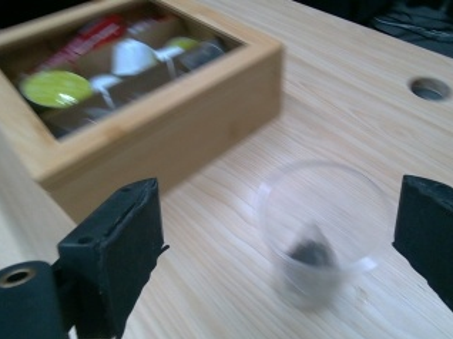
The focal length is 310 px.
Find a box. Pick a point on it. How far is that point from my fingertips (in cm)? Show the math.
Where the fingertips would meet: pixel (277, 188), depth: about 11.2 cm
Box: pixel (170, 130), depth: about 24.6 cm
Forward = object depth - fingertip depth = 24.6 - 11.2 = 13.4 cm
Right of the fingertips: about -7.5 cm
Down from the fingertips: about -3.9 cm
Straight-line distance = sqrt(forward^2 + right^2 + down^2) = sqrt(13.4^2 + (-7.5)^2 + (-3.9)^2) = 15.8 cm
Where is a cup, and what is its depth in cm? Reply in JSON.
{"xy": [325, 214], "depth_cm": 22.8}
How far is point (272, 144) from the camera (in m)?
0.325
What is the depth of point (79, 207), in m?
0.224
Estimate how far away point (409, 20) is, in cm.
181.3
